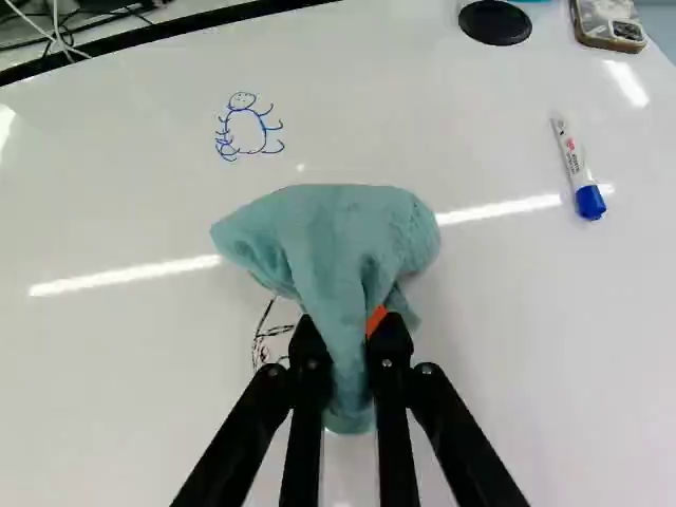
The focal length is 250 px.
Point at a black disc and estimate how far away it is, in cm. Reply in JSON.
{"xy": [491, 21], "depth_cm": 30.1}
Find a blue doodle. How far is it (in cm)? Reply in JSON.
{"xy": [245, 120], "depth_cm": 27.8}
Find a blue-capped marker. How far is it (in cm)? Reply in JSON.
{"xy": [587, 195], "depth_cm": 21.6}
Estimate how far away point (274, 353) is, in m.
0.204
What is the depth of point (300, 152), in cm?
26.1
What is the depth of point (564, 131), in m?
0.240
